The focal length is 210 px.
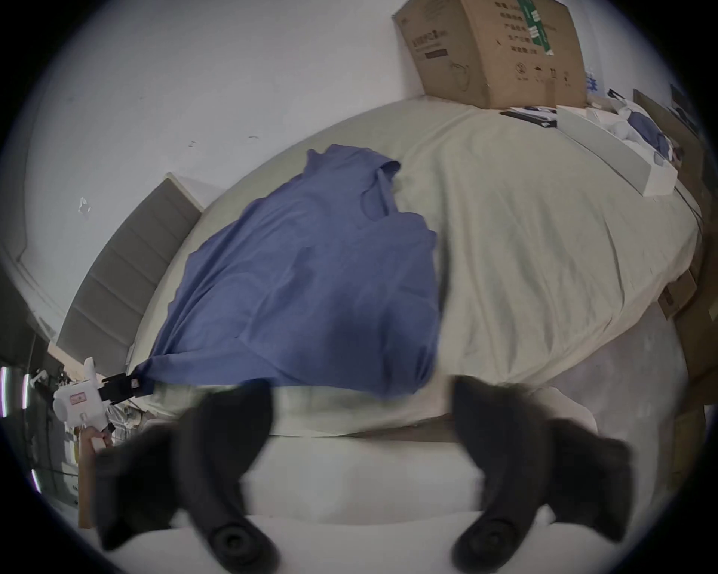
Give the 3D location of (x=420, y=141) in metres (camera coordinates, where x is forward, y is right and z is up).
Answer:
(0.360, 0.128, 0.299)

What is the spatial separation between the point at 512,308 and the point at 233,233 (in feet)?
1.683

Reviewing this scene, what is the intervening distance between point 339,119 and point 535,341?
120.0 centimetres

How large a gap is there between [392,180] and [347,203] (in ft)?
0.267

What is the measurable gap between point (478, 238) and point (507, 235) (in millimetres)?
32

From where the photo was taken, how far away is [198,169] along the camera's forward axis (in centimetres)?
92.1

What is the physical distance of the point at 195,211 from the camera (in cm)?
104.6

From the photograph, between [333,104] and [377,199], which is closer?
[377,199]

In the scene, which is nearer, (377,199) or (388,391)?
(388,391)

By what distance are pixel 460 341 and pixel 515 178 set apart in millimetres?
242

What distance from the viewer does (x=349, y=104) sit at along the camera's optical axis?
813mm

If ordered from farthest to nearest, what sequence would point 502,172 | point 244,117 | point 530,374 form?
point 244,117 → point 502,172 → point 530,374

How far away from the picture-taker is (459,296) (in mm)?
166

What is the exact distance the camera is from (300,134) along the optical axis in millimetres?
914

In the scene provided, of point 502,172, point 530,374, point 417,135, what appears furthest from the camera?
point 417,135

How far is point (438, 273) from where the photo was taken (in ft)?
0.620

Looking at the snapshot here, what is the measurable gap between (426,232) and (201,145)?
1.371 metres

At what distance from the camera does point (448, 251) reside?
7.64 inches

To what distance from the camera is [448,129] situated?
1.192 feet

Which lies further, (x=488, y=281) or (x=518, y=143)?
(x=518, y=143)

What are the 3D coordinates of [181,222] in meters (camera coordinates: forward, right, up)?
(0.922, -1.032, 0.378)

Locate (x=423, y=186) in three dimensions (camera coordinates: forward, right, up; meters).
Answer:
(0.268, 0.090, 0.141)

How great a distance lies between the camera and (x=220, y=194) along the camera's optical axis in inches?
42.84
